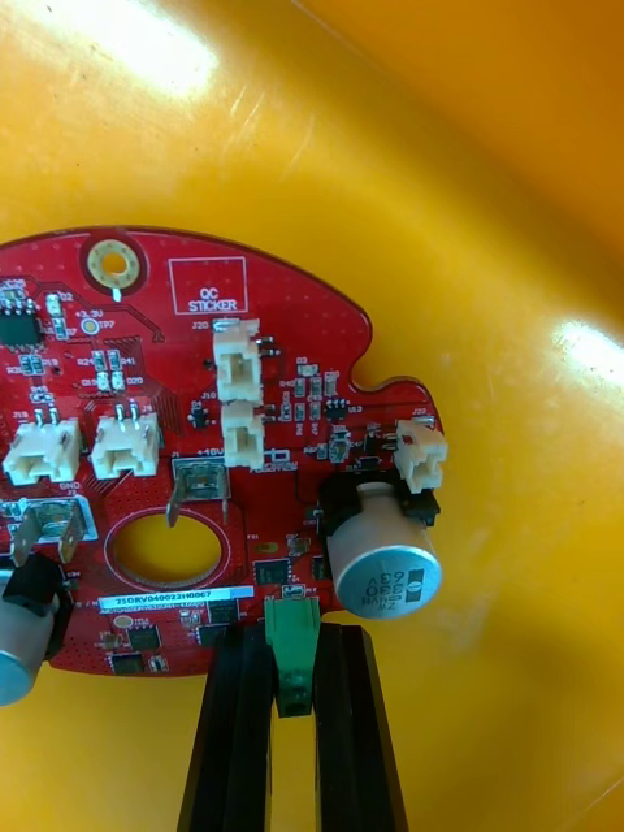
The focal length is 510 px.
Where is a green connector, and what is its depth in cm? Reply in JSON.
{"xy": [293, 636], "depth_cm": 9.4}
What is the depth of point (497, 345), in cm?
8.6
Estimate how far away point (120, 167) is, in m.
0.072
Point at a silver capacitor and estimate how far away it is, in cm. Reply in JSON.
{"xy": [382, 573], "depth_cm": 8.1}
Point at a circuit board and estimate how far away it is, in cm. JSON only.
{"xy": [195, 376], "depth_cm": 7.9}
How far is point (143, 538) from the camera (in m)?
0.095
